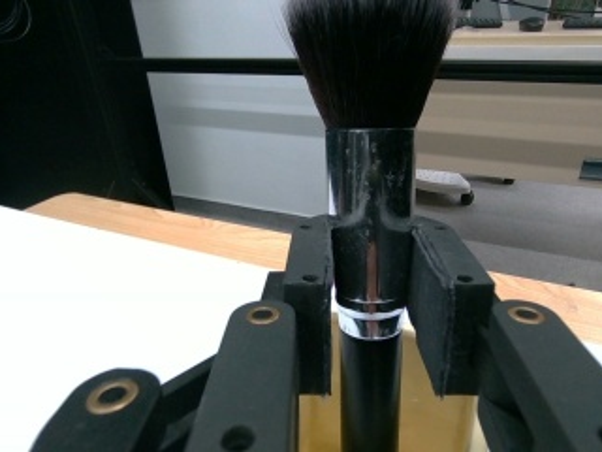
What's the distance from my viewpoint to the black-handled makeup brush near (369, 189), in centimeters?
7.8 cm
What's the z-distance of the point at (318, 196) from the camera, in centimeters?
159.3 cm
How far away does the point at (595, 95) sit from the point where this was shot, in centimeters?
100.5 cm
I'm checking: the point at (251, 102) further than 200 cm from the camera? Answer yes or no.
no
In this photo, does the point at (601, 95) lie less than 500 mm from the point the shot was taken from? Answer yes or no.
no
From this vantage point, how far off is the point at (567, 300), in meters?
0.338 m
